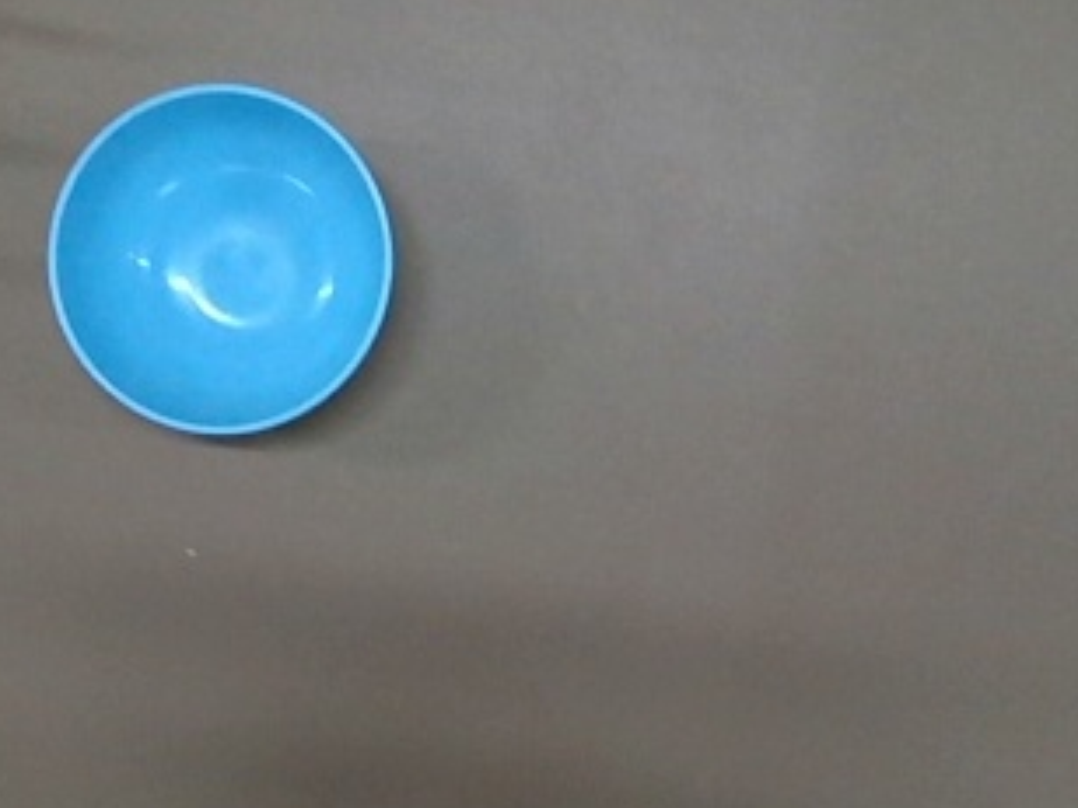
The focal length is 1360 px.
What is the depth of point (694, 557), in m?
0.562
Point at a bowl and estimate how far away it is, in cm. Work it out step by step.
Location: (222, 253)
Edge pixels: (222, 85), (222, 431)
Apparent span = 431 - 85 = 346 px
Actual span: about 13.6 cm
Distance = focal length * actual span / apparent span = 1360 * 13.6 / 346 = 53.5 cm
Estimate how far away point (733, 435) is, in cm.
55.9
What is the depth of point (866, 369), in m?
0.554
